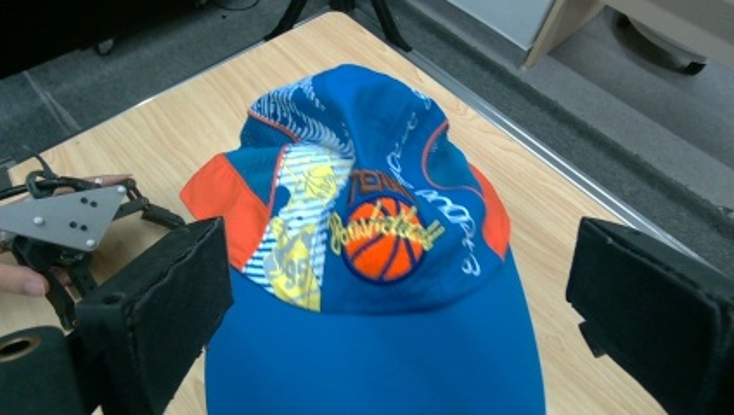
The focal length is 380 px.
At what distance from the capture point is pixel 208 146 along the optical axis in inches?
18.78

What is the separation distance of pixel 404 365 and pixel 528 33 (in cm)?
155.8

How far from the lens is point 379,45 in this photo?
1.950 ft

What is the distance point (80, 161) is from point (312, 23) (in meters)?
0.391

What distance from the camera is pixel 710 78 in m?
1.533

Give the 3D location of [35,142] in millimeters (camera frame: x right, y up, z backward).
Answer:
(-1059, 207, -1195)

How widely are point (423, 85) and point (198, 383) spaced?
46.7cm

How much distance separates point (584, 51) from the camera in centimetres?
157.8

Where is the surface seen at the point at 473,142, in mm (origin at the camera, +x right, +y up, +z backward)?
(144, 87, -506)

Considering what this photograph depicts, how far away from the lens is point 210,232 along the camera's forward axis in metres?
0.081

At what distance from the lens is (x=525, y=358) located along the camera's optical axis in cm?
16.5

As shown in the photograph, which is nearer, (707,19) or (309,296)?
(309,296)

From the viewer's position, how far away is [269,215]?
169mm

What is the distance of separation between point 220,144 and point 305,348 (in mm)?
397

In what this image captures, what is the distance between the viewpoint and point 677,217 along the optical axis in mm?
1200

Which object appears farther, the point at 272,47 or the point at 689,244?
the point at 689,244

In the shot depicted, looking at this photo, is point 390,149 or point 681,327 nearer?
point 681,327

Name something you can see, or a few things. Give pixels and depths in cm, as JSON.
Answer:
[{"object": "cap", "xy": [381, 234], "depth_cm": 13.8}]
